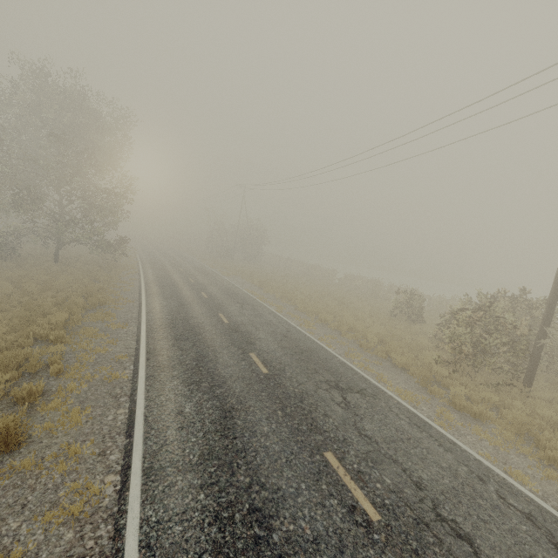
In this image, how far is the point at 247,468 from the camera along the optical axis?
5.30 metres

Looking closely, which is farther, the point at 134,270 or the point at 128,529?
the point at 134,270

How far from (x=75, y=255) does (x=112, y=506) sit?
1171 inches

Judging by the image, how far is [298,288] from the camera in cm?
2691

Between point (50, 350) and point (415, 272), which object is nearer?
point (50, 350)

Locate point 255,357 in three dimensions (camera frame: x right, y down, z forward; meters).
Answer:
(-0.84, 2.82, 10.09)

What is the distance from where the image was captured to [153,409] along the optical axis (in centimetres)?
675

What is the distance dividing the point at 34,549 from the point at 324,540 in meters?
4.07

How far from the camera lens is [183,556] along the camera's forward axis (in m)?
3.81

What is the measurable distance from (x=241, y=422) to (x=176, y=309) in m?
9.57

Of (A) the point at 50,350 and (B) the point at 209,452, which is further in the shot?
(A) the point at 50,350

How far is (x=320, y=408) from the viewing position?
7.48 meters

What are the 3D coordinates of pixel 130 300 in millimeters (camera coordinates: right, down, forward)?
(-8363, 1202, 15695)

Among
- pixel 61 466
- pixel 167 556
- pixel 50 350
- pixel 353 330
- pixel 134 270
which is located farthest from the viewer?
pixel 134 270

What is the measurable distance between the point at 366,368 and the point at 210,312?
8242 millimetres

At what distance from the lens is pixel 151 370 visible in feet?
28.0

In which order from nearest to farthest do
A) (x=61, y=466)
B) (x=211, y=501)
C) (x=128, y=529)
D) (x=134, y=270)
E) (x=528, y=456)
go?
(x=128, y=529) → (x=211, y=501) → (x=61, y=466) → (x=528, y=456) → (x=134, y=270)

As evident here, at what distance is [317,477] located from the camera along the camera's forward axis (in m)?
5.27

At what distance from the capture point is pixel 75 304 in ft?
42.2

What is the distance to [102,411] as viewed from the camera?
6.70m

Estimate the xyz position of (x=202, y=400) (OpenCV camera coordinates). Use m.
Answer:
(-1.98, 3.16, 7.24)

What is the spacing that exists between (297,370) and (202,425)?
3.98 meters

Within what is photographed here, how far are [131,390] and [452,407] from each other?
9749 millimetres
